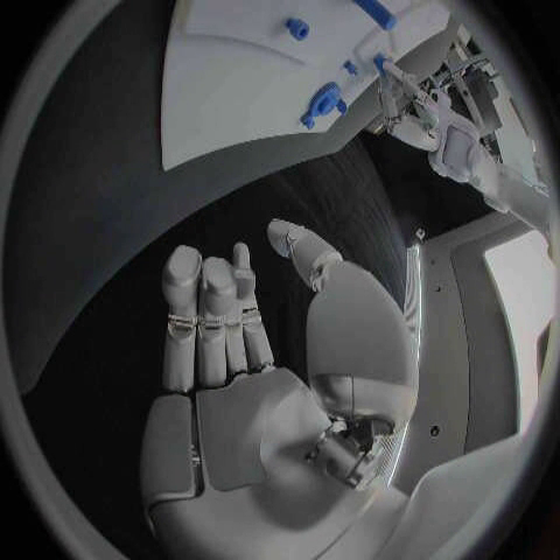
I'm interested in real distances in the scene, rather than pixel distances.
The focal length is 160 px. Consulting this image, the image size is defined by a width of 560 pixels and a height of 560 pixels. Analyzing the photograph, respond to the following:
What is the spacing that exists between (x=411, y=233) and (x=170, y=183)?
11.311 feet

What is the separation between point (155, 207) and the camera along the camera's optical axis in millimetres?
163

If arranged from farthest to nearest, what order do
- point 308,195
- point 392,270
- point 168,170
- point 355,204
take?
point 392,270, point 355,204, point 308,195, point 168,170

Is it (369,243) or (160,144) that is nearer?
(160,144)

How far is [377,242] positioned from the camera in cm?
157.1

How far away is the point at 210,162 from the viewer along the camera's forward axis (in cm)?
18.5

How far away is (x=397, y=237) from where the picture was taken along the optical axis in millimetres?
2088

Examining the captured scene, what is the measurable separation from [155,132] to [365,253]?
1.615 m

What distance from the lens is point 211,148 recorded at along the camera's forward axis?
15.4cm

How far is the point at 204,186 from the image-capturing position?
0.219 metres

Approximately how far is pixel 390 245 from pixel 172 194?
2.414 m

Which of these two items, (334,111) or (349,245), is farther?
(349,245)

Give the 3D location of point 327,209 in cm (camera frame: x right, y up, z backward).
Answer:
(38.1, 41.2, -107.9)

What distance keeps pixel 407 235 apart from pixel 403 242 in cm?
16.8

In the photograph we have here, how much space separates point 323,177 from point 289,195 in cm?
42.2

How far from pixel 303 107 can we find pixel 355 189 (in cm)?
149.0

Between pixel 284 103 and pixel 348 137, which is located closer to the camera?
pixel 284 103

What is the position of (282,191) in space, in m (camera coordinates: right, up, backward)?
(0.045, 0.403, -0.856)

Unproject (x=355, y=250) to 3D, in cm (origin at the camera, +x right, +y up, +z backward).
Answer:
(69.3, 20.4, -126.0)

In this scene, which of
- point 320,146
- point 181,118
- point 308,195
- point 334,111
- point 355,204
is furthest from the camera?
point 355,204

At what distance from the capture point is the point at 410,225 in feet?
7.181

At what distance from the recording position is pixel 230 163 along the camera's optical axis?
0.725 feet

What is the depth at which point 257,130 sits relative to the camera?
18.0 cm
